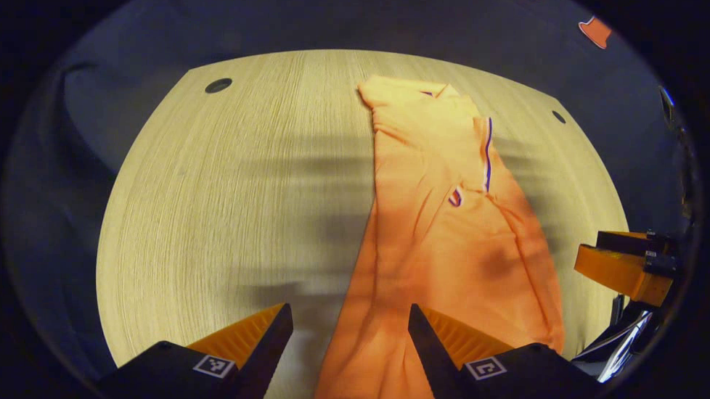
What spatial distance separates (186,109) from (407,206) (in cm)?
44.9

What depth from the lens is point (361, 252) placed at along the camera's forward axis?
22.2cm

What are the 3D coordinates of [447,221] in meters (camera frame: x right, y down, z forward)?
(0.101, 0.026, 0.237)

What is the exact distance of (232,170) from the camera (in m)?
0.264

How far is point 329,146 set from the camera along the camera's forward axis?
0.939 feet

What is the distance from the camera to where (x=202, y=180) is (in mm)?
256

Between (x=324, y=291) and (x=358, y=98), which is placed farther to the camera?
(x=358, y=98)

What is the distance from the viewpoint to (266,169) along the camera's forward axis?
266 mm

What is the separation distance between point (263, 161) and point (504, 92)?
1.819 ft

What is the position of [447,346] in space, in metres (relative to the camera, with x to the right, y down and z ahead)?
(0.047, 0.081, 0.086)

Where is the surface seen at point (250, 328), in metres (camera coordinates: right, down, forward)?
(-0.058, 0.080, 0.101)

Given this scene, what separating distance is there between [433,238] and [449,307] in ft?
0.273

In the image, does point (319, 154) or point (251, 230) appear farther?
point (319, 154)

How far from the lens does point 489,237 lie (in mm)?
229

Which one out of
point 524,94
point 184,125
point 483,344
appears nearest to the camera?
point 483,344

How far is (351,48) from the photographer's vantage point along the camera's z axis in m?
0.427

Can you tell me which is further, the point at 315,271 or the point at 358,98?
the point at 358,98

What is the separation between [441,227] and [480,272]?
7.1 centimetres

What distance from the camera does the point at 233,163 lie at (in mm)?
269

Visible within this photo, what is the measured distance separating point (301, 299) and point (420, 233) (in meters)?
0.140

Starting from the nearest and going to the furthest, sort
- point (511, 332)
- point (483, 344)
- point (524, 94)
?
point (483, 344) → point (511, 332) → point (524, 94)

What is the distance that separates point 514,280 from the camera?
203 millimetres

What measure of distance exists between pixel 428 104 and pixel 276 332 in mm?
379
